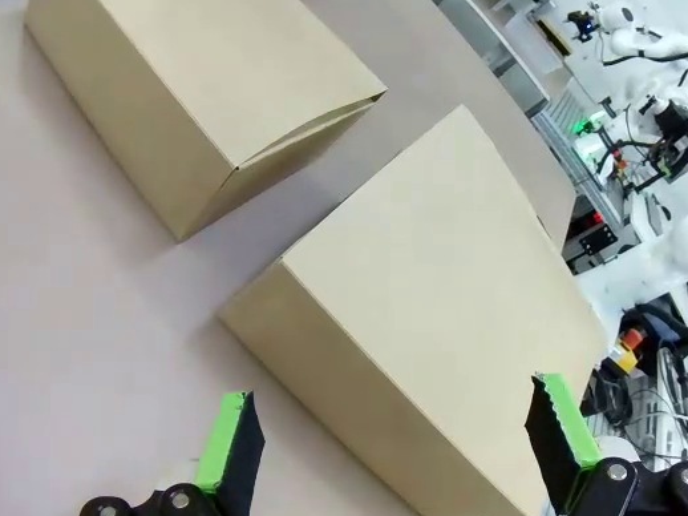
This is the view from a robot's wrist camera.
How far does the box located at x=436, y=291 lie from the point of view of this shot? [millimeters] No need to be exact. Return JSON.

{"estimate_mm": 311}

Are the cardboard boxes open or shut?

They look shut.

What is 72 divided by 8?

It's 9.

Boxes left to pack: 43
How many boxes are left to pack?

There are 43 boxes left to pack.

Say the depth of the spot at pixel x=271, y=498. [millimeters] No need to be exact. Return JSON.

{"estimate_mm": 273}

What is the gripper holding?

The gripper isn't holding anything.

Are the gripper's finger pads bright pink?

No, they're green and black.

